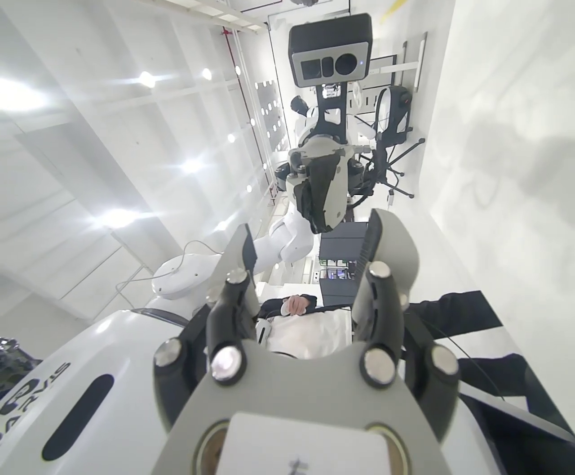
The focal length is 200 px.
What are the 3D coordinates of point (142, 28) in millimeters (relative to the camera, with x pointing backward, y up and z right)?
(-3670, 3568, -2995)

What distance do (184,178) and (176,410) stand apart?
17.194 ft

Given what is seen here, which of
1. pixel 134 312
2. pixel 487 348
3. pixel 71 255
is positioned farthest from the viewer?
pixel 71 255

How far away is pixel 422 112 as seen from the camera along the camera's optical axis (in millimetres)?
2183

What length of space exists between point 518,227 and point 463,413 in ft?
0.790

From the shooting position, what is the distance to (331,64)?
164 mm

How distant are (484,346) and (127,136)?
535.8 centimetres

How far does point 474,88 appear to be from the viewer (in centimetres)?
26.8

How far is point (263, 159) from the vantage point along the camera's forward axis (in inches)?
259.90

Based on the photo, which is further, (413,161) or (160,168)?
(160,168)

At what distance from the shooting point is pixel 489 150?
0.801 feet

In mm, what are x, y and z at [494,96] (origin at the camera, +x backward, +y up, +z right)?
(-234, 146, 222)

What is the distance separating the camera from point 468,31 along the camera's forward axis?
27.6 centimetres

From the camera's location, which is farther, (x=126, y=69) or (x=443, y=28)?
(x=126, y=69)

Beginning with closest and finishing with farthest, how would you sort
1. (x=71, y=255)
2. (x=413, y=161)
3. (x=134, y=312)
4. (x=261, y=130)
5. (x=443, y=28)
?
(x=134, y=312) < (x=443, y=28) < (x=413, y=161) < (x=71, y=255) < (x=261, y=130)

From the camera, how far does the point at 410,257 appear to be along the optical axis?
0.281 feet

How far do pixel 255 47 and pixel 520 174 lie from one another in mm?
7366

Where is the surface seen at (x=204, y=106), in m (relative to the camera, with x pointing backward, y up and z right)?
(-4.786, 2.773, -2.403)

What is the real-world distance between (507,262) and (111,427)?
48.9 cm

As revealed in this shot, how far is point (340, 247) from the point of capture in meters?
5.273

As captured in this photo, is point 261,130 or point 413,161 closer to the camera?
point 413,161

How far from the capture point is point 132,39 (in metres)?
3.557

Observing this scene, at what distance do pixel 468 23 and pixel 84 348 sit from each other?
27.62 inches
